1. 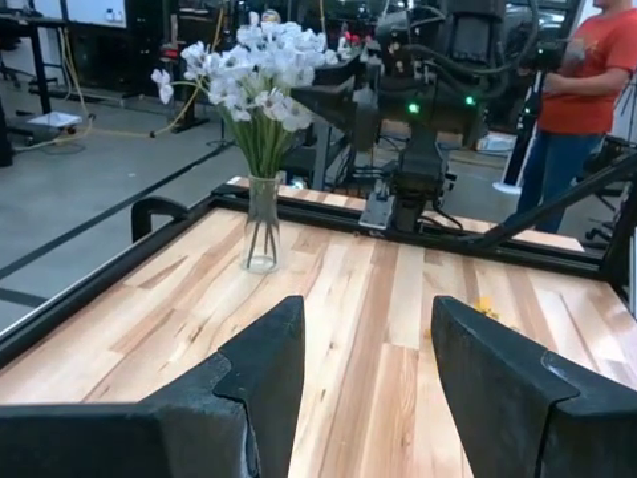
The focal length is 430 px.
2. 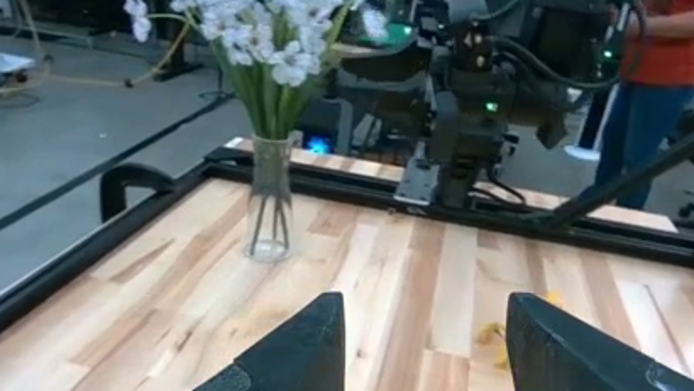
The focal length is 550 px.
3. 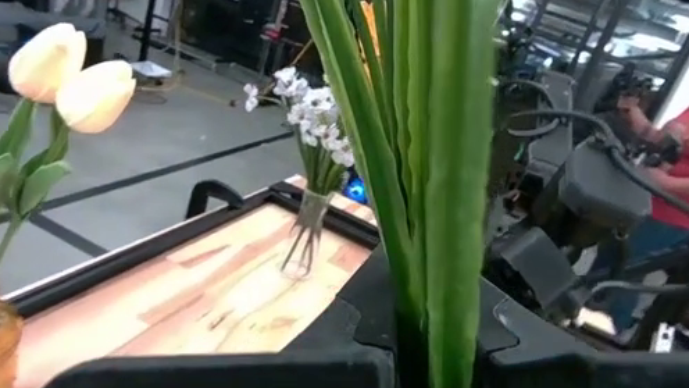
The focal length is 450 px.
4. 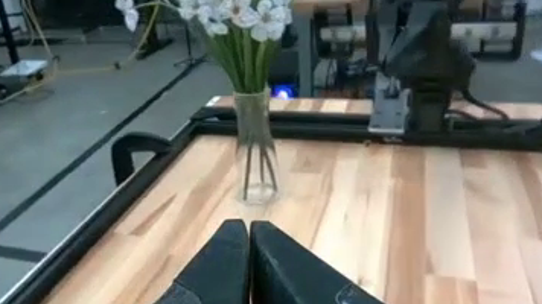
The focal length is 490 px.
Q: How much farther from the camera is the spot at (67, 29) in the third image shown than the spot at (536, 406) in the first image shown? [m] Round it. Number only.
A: 0.2
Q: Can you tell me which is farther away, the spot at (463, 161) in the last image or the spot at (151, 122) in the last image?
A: spot at (151, 122) in the last image
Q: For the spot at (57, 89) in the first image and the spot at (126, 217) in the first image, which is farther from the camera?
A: spot at (57, 89) in the first image
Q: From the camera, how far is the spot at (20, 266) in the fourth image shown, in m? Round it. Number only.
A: 1.9
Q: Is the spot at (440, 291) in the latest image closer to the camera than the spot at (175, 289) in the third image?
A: Yep
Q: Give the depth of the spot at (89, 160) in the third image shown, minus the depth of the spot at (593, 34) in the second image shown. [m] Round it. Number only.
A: 2.3
